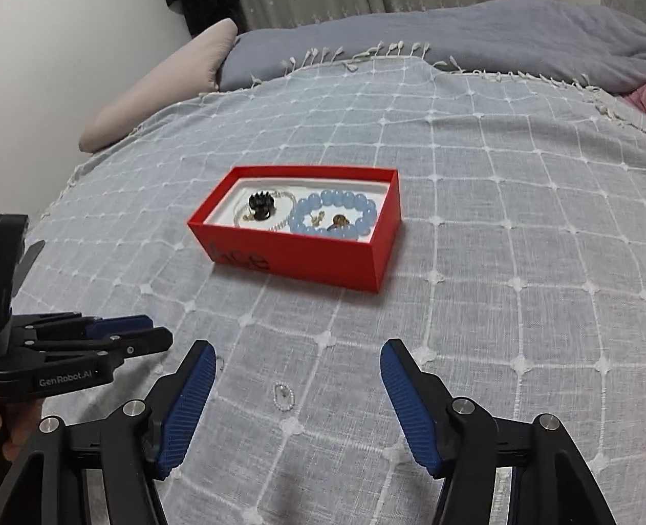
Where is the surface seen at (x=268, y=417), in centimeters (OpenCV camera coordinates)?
(-3.7, 10.9, 20.0)

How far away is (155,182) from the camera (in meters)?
0.507

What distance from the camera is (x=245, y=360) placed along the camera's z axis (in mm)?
234

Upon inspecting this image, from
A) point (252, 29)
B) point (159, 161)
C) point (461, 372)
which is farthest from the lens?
point (252, 29)

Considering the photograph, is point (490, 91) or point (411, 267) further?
point (490, 91)

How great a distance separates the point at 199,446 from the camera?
0.190 metres

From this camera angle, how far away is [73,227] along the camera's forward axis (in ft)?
1.659

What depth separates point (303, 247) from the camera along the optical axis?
0.239 m

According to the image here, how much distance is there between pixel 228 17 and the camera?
1.722 m

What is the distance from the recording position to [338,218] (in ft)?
0.829

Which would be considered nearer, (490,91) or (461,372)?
(461,372)

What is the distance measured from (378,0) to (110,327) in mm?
2307

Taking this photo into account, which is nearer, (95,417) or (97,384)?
(97,384)

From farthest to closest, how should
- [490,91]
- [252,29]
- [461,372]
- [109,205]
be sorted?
[252,29] > [109,205] > [490,91] > [461,372]

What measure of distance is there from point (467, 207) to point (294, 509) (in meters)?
0.297

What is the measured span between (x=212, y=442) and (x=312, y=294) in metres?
0.145

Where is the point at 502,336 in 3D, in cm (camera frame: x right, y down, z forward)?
(13.0, 5.2, 19.7)

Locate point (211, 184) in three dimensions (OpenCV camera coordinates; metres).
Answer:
(-0.164, -0.117, 0.437)

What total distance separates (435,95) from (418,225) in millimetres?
354

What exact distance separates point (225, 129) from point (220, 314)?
462 mm

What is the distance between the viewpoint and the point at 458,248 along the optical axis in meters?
0.261

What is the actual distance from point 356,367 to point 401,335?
4.0cm

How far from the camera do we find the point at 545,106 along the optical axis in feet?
1.242
